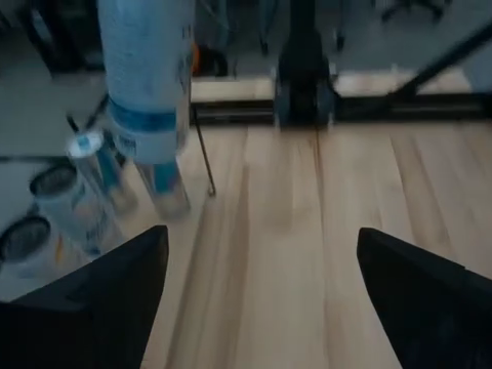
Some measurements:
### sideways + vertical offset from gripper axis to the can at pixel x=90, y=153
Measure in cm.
left 21 centimetres, down 5 centimetres

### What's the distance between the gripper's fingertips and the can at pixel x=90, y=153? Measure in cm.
39 centimetres

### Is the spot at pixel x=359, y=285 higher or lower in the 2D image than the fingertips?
lower

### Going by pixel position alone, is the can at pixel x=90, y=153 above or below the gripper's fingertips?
above

